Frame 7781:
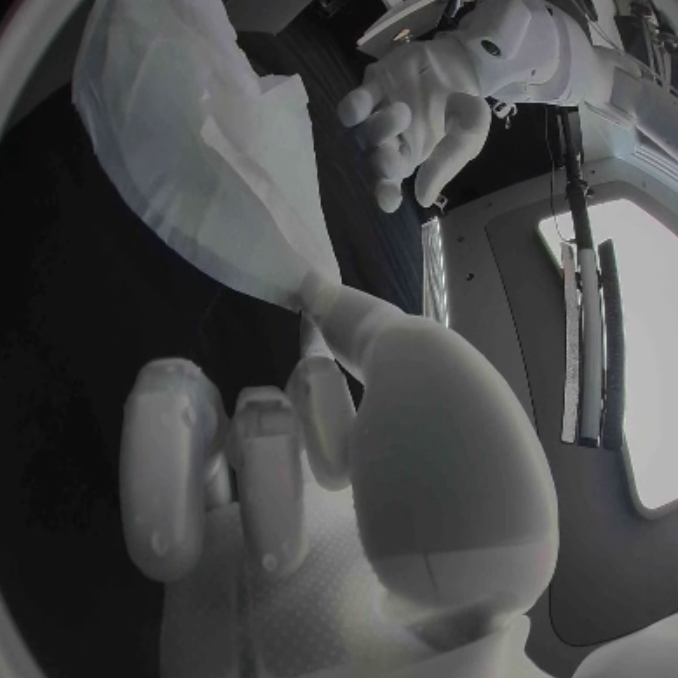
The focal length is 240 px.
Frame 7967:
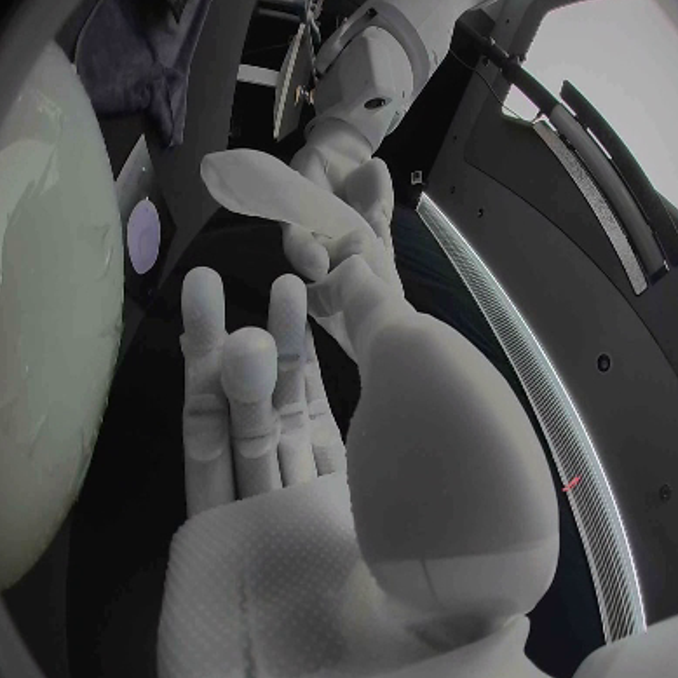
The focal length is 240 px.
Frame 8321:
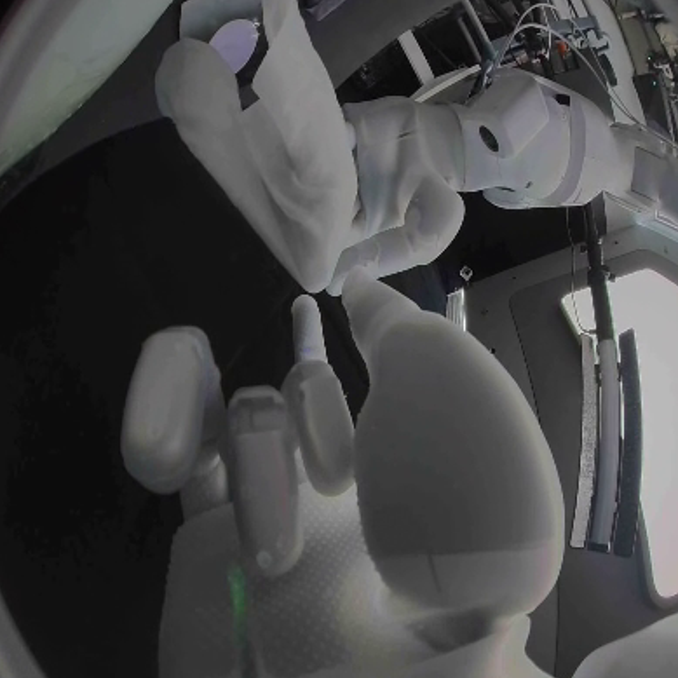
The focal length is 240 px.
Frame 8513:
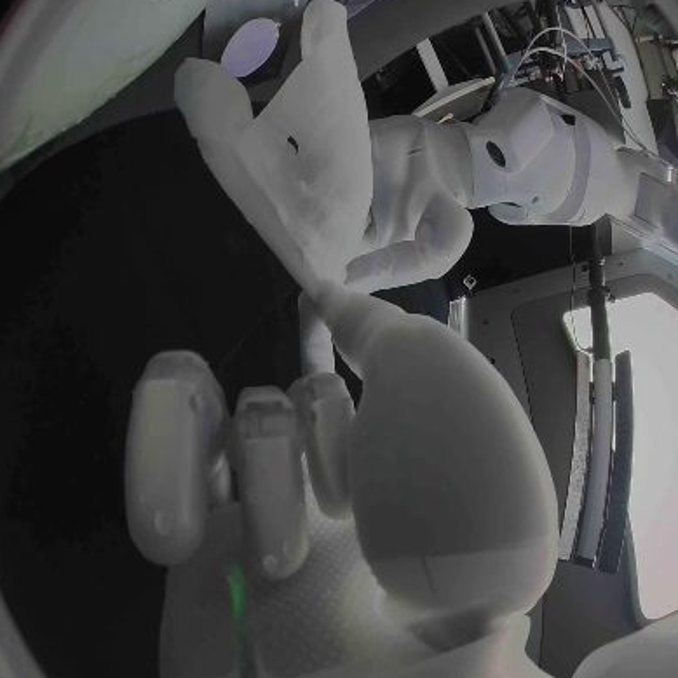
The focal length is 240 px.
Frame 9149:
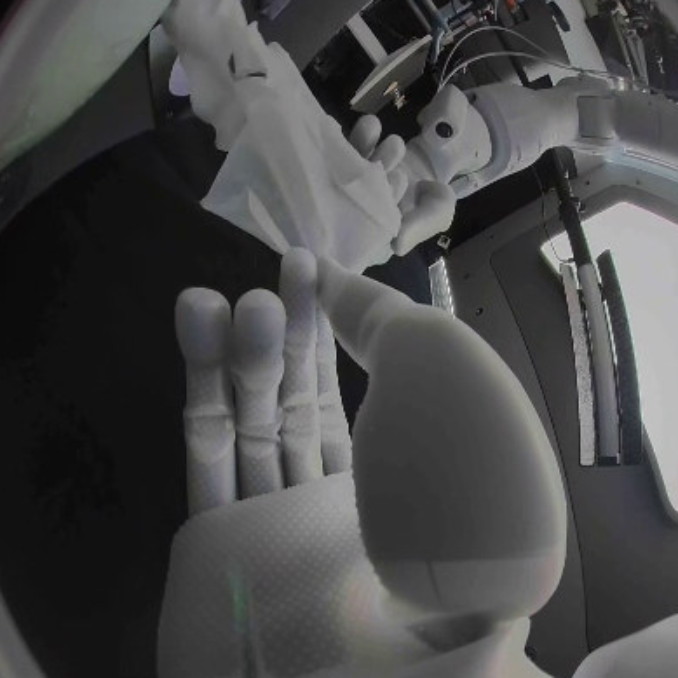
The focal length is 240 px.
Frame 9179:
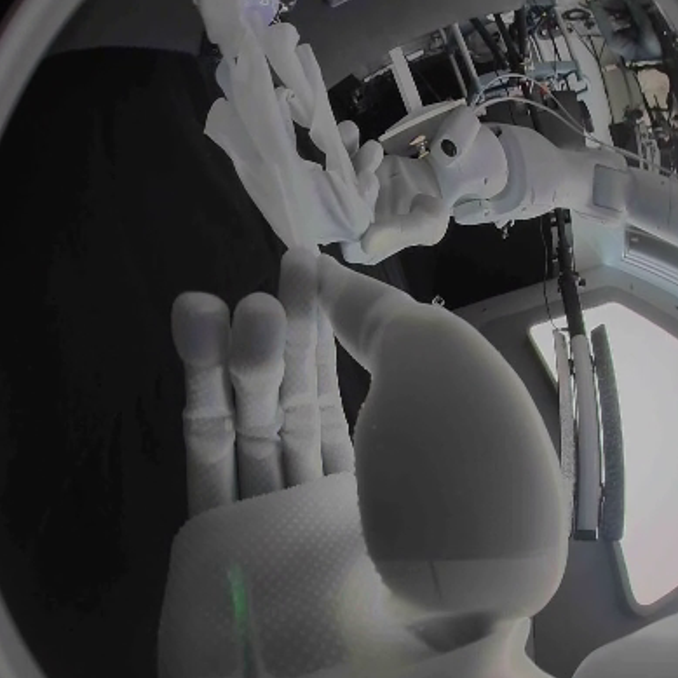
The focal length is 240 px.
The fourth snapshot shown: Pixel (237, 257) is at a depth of 24 inches.
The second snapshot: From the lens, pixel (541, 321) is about 40 inches away.
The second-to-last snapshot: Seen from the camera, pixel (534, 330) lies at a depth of 49 inches.
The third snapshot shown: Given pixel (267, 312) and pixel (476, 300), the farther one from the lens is pixel (476, 300).
